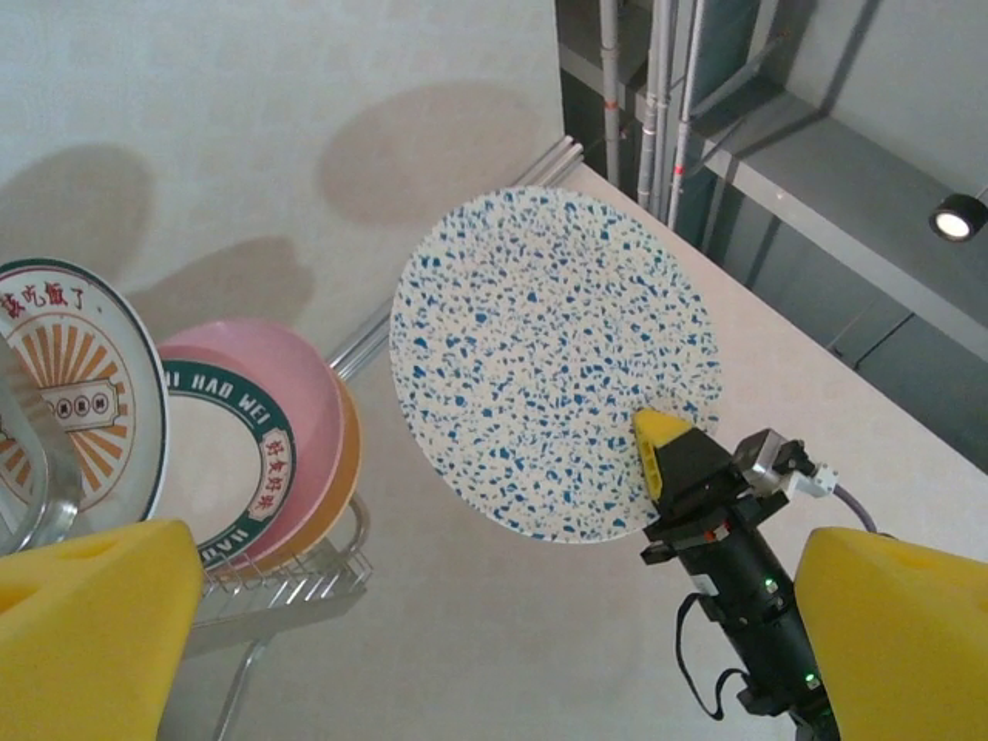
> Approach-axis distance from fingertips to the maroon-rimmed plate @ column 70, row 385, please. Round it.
about 21 centimetres
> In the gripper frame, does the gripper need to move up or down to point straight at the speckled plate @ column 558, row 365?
down
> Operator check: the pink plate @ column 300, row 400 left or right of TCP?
left
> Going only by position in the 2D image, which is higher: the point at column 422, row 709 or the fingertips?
the fingertips
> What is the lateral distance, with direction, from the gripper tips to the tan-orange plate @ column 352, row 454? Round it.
left: 12 centimetres
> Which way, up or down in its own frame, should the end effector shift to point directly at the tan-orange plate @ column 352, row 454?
down
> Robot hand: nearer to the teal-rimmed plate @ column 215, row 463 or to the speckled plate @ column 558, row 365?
the speckled plate
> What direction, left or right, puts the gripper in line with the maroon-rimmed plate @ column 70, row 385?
left
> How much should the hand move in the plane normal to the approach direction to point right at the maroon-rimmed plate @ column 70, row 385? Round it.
left: 24 centimetres, down: 10 centimetres
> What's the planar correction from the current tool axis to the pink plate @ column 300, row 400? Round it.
left: 16 centimetres, down: 18 centimetres
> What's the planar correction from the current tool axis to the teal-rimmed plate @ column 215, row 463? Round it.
left: 21 centimetres, down: 21 centimetres
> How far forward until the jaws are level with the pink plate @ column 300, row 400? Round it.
about 33 centimetres
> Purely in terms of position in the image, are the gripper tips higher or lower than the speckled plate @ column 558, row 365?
lower
